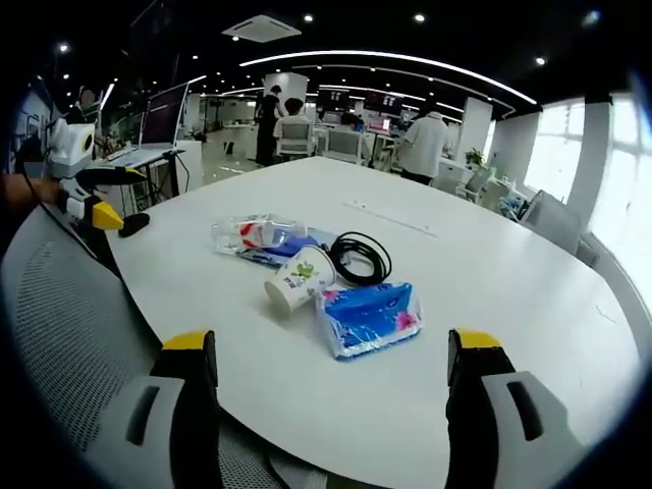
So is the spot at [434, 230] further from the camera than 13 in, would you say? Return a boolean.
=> True
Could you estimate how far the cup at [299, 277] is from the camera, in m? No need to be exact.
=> 0.27 m
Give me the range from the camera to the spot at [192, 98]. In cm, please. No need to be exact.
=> 415 cm
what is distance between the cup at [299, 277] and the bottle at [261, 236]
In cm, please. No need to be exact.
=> 13 cm
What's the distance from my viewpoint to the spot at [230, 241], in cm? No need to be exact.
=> 38 cm
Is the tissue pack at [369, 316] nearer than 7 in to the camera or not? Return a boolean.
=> False
